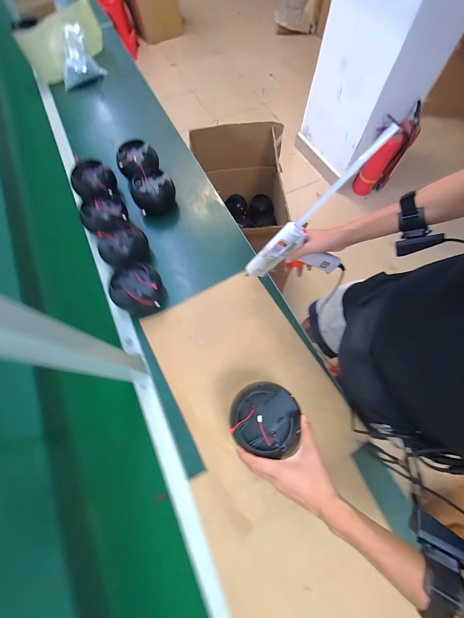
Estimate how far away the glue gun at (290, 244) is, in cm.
54.6
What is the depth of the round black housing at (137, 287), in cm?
61.4
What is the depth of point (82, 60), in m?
0.954
